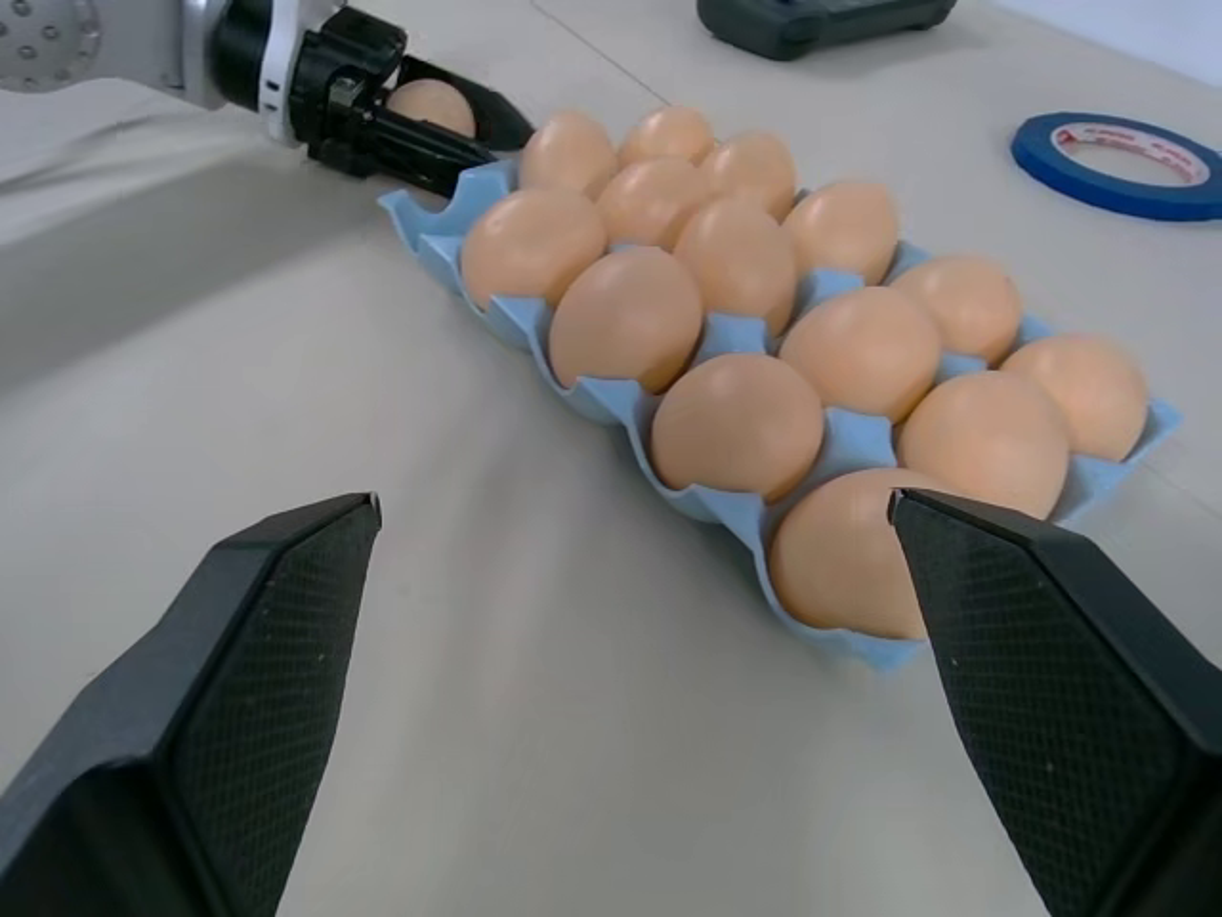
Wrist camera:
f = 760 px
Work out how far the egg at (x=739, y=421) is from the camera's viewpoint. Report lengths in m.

about 0.186 m

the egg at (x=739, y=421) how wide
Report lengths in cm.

about 4.3 cm

